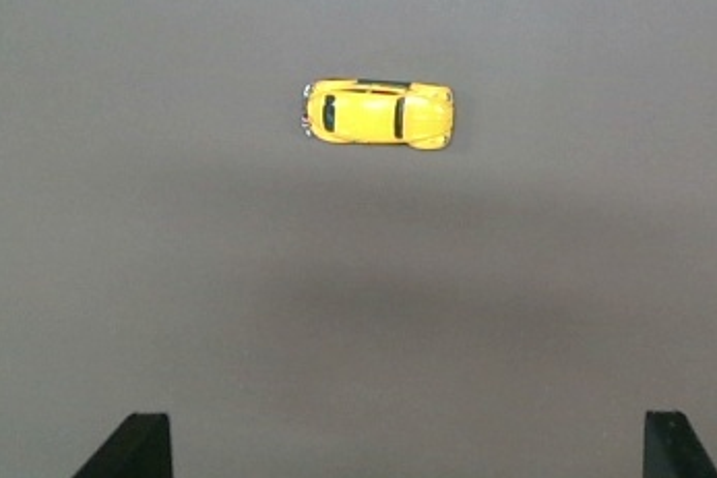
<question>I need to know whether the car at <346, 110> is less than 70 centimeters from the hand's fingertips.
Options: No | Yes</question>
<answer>Yes</answer>
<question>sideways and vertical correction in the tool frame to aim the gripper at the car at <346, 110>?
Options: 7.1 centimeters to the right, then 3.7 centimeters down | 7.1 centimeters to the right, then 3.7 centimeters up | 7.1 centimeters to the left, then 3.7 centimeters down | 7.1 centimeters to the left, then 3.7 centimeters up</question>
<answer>7.1 centimeters to the left, then 3.7 centimeters up</answer>
